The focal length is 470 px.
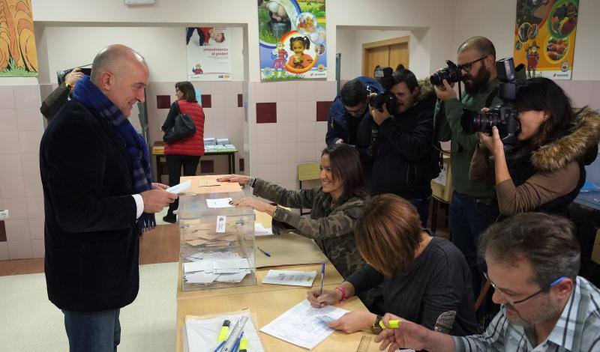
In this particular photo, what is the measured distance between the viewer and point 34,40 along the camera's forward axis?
161 inches

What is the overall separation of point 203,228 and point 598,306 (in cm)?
155

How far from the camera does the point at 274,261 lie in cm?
227

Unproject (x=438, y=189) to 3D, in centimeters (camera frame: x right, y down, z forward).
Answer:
(137, 14, 462)

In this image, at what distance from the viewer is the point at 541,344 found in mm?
1184

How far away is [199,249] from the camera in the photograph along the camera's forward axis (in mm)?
2234

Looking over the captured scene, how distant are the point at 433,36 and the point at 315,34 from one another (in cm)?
122

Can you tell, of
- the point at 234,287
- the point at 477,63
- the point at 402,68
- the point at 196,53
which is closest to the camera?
the point at 234,287

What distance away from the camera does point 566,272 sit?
1121mm

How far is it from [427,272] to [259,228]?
1328 mm

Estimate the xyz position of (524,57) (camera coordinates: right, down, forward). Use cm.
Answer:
(187, -99, 389)

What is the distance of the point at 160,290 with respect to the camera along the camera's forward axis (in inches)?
147

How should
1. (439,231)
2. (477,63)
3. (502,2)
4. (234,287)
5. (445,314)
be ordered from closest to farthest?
(445,314), (234,287), (477,63), (502,2), (439,231)

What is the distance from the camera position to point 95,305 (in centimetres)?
177

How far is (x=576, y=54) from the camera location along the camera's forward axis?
3553 mm

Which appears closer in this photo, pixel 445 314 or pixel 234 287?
pixel 445 314

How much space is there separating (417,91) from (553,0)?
1.53 metres

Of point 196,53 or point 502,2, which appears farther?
point 196,53

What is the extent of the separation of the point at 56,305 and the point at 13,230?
10.0 ft

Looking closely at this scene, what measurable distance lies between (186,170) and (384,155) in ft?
10.4

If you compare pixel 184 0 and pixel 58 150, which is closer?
pixel 58 150

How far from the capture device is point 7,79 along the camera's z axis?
409 centimetres

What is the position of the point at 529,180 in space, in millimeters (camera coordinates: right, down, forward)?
(1022, 22, 2084)
